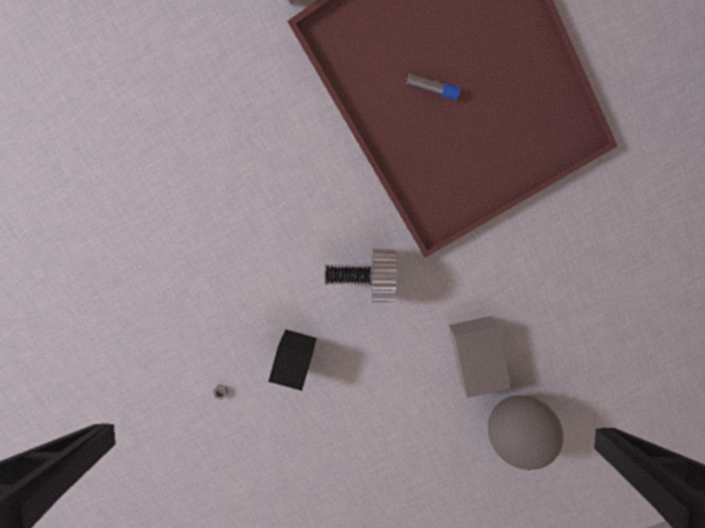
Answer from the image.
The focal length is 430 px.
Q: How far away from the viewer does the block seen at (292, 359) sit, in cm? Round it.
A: About 38 centimeters.
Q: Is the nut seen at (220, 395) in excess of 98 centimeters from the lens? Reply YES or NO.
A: NO
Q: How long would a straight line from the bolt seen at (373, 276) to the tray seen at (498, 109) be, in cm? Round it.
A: My estimate is 18 centimeters.
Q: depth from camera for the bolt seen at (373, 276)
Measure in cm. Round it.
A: 36 centimeters from the camera.
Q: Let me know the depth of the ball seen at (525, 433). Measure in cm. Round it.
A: The ball seen at (525, 433) sits about 37 centimeters away.
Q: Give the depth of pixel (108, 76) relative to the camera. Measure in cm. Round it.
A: Approximately 37 centimeters.
